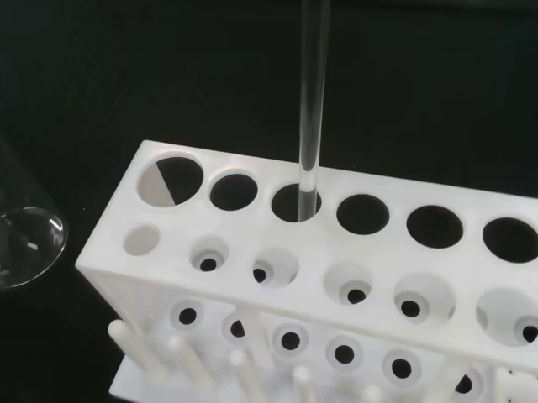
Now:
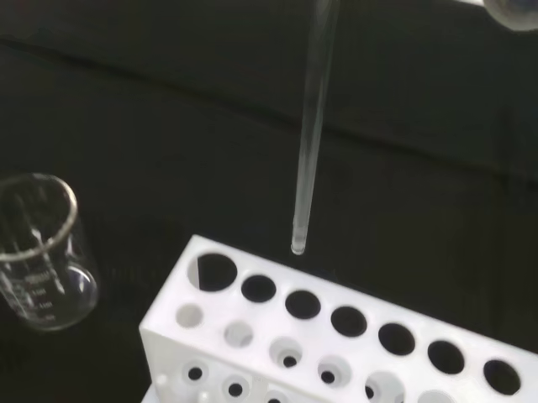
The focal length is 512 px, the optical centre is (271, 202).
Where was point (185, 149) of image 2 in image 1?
[157, 61]
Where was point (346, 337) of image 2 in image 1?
[361, 236]
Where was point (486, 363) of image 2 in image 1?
out of view
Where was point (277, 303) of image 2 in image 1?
[260, 207]
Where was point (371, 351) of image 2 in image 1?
[399, 249]
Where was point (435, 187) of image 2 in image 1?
[476, 47]
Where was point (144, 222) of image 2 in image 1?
[115, 152]
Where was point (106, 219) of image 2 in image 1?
[71, 155]
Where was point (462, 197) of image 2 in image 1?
[513, 53]
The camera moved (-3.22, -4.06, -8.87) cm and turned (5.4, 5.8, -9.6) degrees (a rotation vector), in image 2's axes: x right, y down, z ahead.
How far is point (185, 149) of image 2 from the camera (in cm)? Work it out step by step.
Same point in image 1: (157, 61)
Lens distortion: small
Corrected for the turn = (157, 61) rotated by (-5.4, -5.8, 9.6) degrees = (126, 87)
Parallax in y = 87 - 149 = -62 px
Pixels from centre = 87 - 202 = -115 px
Depth = (focal length * move down - pixels from centre * move ahead) / parallax = (512 * (-4.06) - (-115) * (-8.87)) / (-62) = (-2078.72 - 1020.05) / (-62) = -3098.77 / (-62) = 50.0 cm
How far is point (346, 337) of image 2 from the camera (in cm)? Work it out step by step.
Same point in image 1: (361, 236)
Lens distortion: small
Corrected for the turn = (361, 236) rotated by (-5.4, -5.8, 9.6) degrees = (298, 294)
Parallax in x = 298 - 346 = -48 px
Pixels from centre = 298 - 271 = 27 px
Depth = (focal length * move right - pixels from centre * move ahead) / parallax = (512 * (-3.22) - 27 * (-8.87)) / (-48) = (-1648.64 - (-239.49)) / (-48) = -1409.15 / (-48) = 29.4 cm
